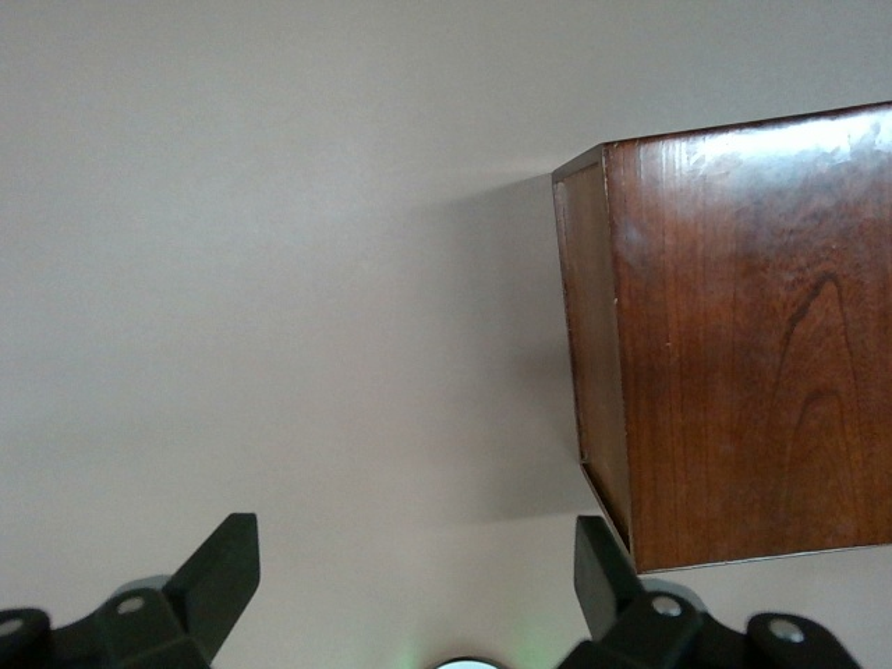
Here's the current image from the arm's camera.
- If the hand keeps moving straight where it points, how far until the fingertips are level with the block @ (726, 251), in m? Digits only.
= 0.238
- In the hand cam, gripper up or down to aim squarely at the block @ (726, 251)?
= up
- Need the left-right offset of the block @ (726, 251) wrt the fingertips. (in m)
= 0.211 to the right
